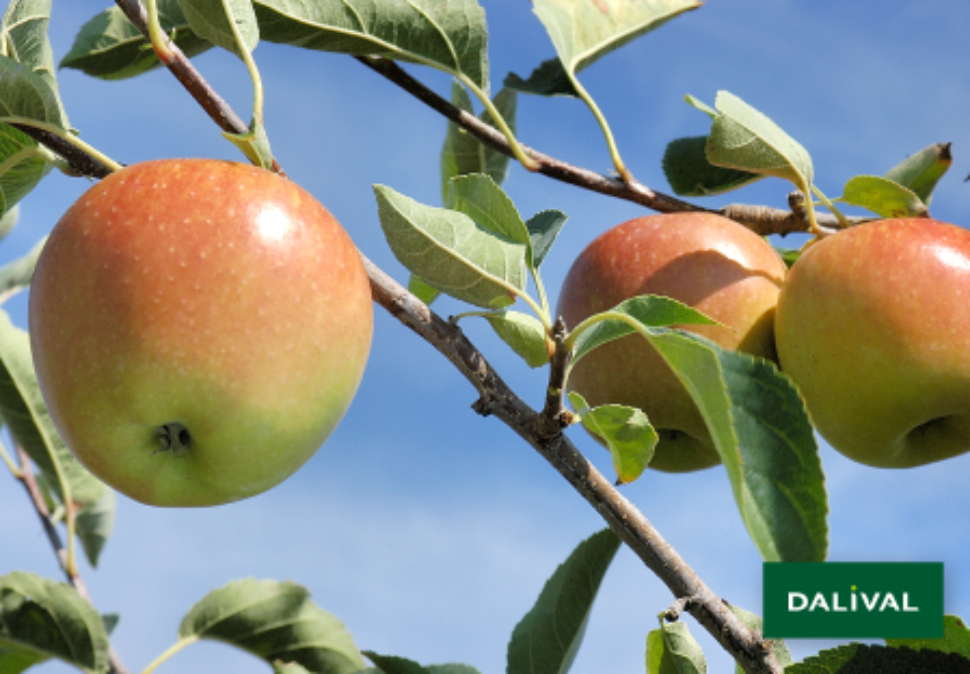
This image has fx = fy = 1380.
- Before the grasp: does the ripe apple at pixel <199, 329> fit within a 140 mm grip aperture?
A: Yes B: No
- A
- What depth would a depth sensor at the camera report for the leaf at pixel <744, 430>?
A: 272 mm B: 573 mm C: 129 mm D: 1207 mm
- A
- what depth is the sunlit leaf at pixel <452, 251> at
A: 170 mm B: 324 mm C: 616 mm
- B
